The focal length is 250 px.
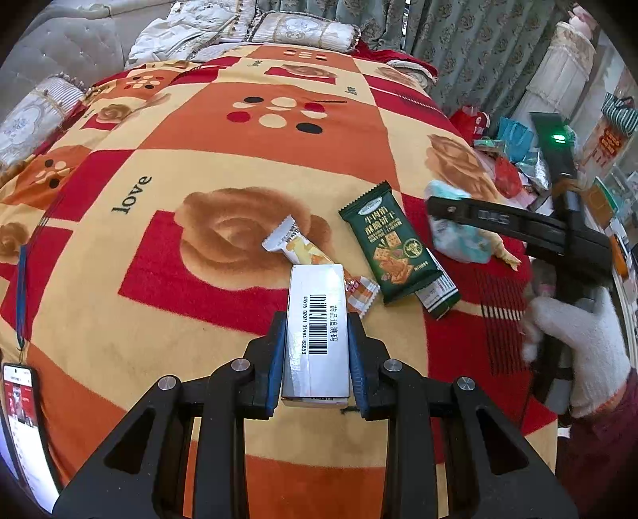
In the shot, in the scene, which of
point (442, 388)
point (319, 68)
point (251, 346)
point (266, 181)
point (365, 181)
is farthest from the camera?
point (319, 68)

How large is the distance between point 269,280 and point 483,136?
2364mm

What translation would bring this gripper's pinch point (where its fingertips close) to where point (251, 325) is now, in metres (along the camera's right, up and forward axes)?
(-0.042, -0.008, 0.026)

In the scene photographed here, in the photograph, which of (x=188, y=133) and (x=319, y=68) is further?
(x=319, y=68)

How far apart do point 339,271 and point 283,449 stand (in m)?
0.114

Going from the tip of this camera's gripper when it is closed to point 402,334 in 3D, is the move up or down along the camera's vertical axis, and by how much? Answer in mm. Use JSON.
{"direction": "down", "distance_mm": 20}

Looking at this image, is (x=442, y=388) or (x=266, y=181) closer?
(x=442, y=388)

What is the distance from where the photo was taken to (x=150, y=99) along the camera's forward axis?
315 millimetres

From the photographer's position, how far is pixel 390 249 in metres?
0.185

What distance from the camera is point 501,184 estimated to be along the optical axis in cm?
133.5

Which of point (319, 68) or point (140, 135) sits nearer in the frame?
point (140, 135)

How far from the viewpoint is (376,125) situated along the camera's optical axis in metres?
0.342

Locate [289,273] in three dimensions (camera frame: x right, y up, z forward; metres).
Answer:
(-0.019, -0.009, 0.181)

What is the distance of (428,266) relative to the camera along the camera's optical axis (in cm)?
16.7

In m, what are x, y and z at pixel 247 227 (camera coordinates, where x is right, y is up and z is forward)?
(-0.056, 0.027, 0.196)

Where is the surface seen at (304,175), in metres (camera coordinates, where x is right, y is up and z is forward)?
(-0.011, 0.088, 0.242)

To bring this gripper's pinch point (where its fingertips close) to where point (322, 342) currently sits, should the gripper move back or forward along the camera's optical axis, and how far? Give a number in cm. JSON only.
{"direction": "back", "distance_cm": 2.8}

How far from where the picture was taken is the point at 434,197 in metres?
0.204

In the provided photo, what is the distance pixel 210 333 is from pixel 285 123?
278 millimetres

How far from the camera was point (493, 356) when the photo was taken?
0.559ft

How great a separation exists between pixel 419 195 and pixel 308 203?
13.7 cm

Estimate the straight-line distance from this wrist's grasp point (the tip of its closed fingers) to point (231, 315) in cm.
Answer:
6.3

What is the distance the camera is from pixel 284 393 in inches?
3.59

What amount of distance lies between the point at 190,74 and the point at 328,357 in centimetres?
62.9

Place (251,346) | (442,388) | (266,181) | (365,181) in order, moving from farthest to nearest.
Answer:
1. (365,181)
2. (266,181)
3. (251,346)
4. (442,388)

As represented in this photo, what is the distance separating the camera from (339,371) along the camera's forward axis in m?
0.096

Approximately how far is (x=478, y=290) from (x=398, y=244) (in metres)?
0.111
